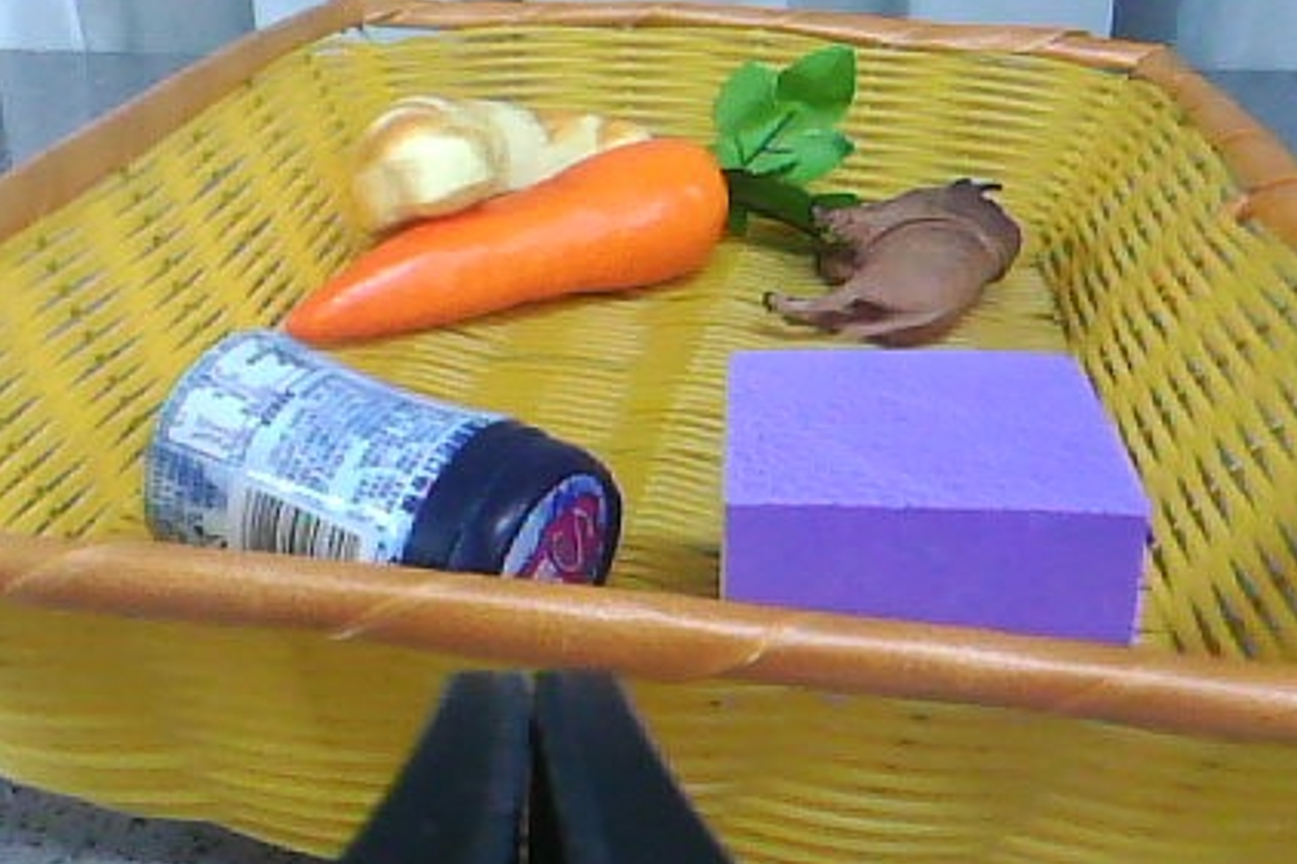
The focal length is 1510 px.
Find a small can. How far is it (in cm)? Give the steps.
Pixel: (281, 450)
Endpoints: (157, 429), (609, 478)
Size in pixels = √((609 − 157)² + (478 − 429)²) = 455 px
Actual size ≈ 8.3 cm
Distance = focal length × actual size ÷ size in pixels = 1510 × 8.3 ÷ 455 = 27.5 cm
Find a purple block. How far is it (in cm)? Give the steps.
Pixel: (938, 487)
Endpoints: (728, 472), (1145, 502)
Size in pixels = √((1145 − 728)² + (502 − 472)²) = 418 px
Actual size ≈ 5.9 cm
Distance = focal length × actual size ÷ size in pixels = 1510 × 5.9 ÷ 418 = 21.3 cm
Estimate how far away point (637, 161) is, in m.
0.448
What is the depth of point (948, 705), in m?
0.183
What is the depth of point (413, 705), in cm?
19.9
